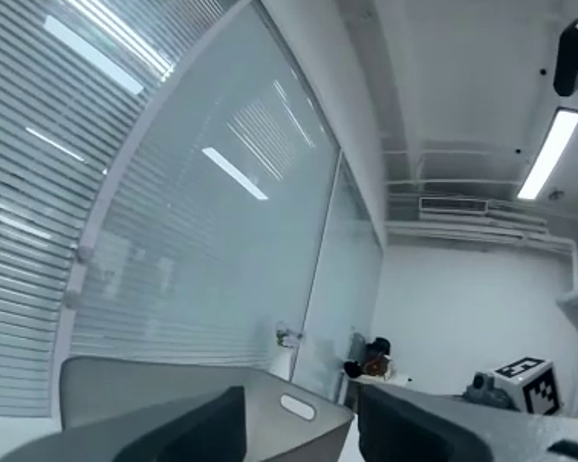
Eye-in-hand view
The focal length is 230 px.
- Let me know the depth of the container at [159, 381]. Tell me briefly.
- It's 11.2 in away.
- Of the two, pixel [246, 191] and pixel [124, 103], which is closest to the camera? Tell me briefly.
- Pixel [124, 103] is closer.
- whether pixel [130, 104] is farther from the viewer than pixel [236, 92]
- no
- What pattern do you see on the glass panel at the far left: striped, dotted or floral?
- Striped
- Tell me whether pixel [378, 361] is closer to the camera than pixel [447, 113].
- yes
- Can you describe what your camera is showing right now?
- I see a tilted view of a white room with large glass panels on the left, a grey bin in front of me, a lit ceiling lamp at the upper right, and a cube with black-and-white markers on the right.
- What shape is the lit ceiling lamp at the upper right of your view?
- A long, thin rectangle
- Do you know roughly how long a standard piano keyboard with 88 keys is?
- About 1.2 metres
